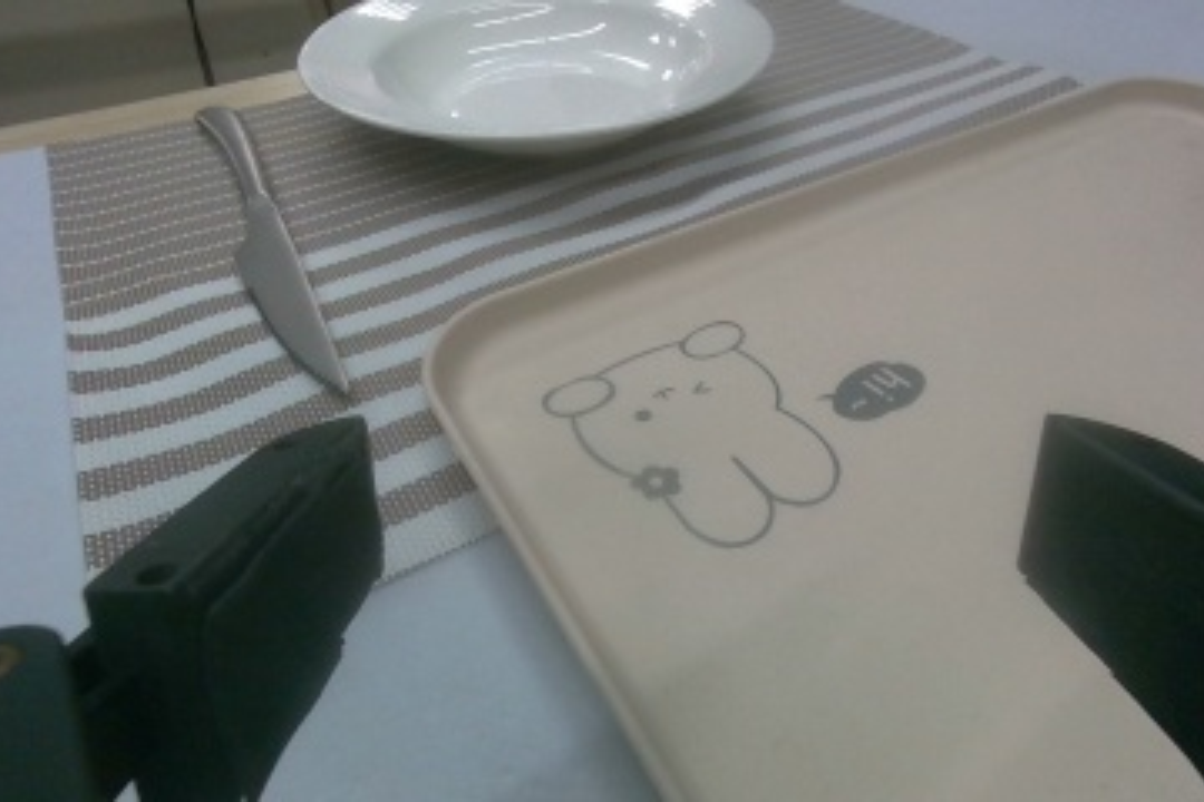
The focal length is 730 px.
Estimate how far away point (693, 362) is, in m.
0.218
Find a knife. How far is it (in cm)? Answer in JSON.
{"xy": [279, 279], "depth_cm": 24.9}
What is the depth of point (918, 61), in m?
0.384
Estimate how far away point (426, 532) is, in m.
0.178
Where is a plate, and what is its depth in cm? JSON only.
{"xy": [536, 61], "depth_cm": 37.4}
